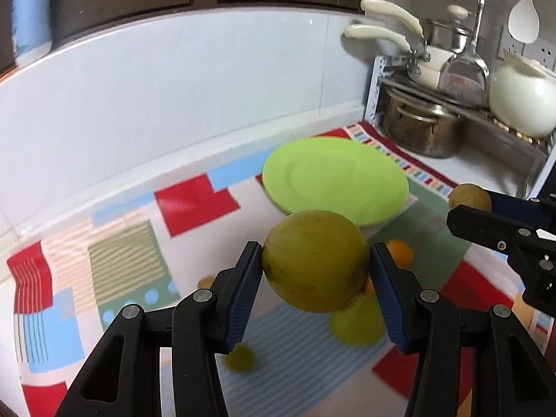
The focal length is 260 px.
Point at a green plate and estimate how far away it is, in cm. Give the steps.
Pixel: (344, 178)
Edges: (264, 165), (407, 193)
Apparent size = sqrt((407 - 264)**2 + (193 - 165)**2) = 146 px
Real size ~ 22.0 cm
Distance = focal length * real size / apparent size = 260 * 22.0 / 146 = 39.2 cm
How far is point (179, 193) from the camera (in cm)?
32.6
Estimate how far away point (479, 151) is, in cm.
55.5
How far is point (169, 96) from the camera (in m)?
0.28
